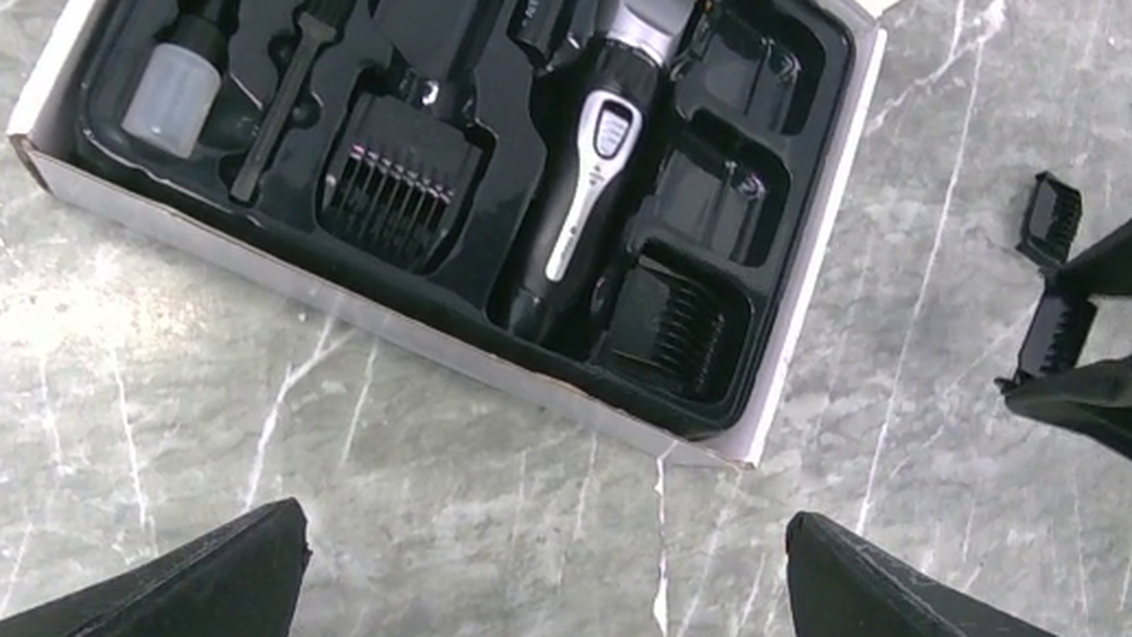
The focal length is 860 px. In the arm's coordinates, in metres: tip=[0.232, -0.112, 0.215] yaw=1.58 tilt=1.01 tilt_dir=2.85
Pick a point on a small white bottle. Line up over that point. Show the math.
Small white bottle: at (178, 84)
Spot straight below the gripper: (337, 497)
Offset right in the image ≈ -0.063 m
Offset up in the image ≈ 0.130 m
Image right, in the arm's axes = (cos(yaw), sin(yaw)) = (cos(1.58), sin(1.58)) = (-0.009, 1.000)
Image up, in the arm's axes = (-sin(yaw), cos(yaw)) = (-1.000, -0.009)
Move = offset right × image right + offset up × image up = -0.063 × (-0.009, 1.000) + 0.130 × (-1.000, -0.009) = (-0.129, -0.064) m
New position = tip + move = (0.232, -0.112) + (-0.129, -0.064) = (0.103, -0.176) m
Distance to move = √((-0.129)² + (-0.064)²) = 0.144 m
Lined up before the move (within 0.02 m)? 0.144 ≥ 0.02, so no
